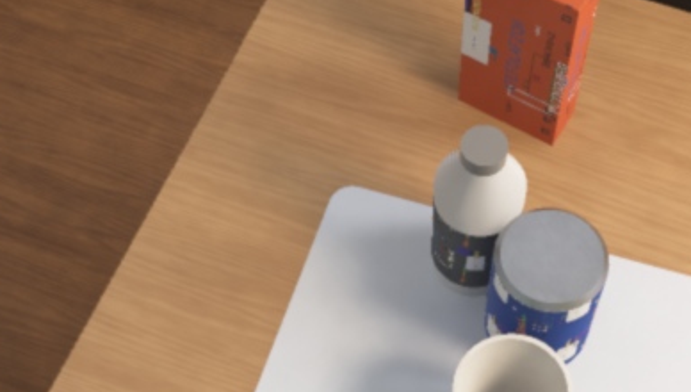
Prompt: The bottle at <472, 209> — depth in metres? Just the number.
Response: 0.785

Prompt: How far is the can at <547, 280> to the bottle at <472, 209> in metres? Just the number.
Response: 0.066

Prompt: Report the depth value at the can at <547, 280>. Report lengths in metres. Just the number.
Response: 0.768

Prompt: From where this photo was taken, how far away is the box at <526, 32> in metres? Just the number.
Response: 0.848

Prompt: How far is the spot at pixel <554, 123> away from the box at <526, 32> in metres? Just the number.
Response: 0.096

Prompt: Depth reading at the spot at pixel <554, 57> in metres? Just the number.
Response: 0.852

